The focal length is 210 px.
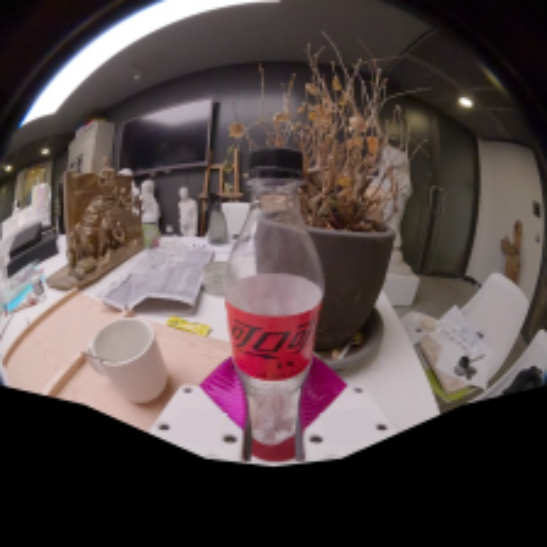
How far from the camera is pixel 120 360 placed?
0.216m

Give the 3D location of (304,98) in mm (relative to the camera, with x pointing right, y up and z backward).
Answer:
(324, 1923, -1749)

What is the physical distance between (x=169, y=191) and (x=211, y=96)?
134.7 cm

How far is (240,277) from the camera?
9.0 centimetres

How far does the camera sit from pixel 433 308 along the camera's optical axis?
1.868 meters

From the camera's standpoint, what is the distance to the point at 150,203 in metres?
0.673

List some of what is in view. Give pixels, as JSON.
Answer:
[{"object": "desk", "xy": [74, 343]}, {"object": "potted dry plant", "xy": [343, 184]}, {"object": "white mug", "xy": [130, 360]}, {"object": "clear plastic bottle", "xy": [274, 306]}]

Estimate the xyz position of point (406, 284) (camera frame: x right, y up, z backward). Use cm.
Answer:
(128.1, -11.8, -179.0)

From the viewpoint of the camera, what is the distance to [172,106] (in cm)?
182.6

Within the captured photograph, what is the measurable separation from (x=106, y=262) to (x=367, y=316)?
0.735 meters

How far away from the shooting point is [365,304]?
0.905 ft

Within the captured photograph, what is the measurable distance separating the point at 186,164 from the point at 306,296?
2.579 m

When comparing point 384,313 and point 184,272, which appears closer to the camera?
point 384,313

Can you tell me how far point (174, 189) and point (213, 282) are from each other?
7.949ft

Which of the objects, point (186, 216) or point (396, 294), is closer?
point (396, 294)

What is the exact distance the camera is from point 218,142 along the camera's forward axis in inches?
80.63

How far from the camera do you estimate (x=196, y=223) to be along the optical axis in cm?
222.6

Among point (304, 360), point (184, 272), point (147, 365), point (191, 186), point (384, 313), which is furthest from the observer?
point (191, 186)
